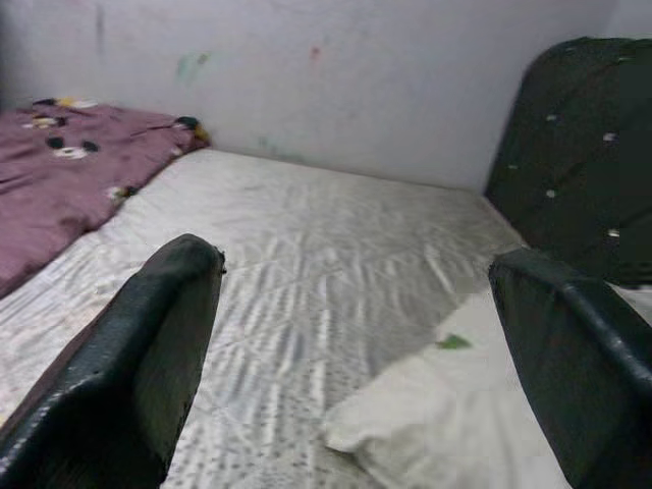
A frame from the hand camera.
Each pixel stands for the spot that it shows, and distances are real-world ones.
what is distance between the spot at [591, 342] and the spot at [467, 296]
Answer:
86.7 centimeters
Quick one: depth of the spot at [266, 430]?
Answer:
52.5 centimeters
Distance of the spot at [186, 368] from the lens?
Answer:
7.9 centimeters
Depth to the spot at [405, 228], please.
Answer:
114.5 centimeters
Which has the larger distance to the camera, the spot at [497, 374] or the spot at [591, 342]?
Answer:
The spot at [497, 374]
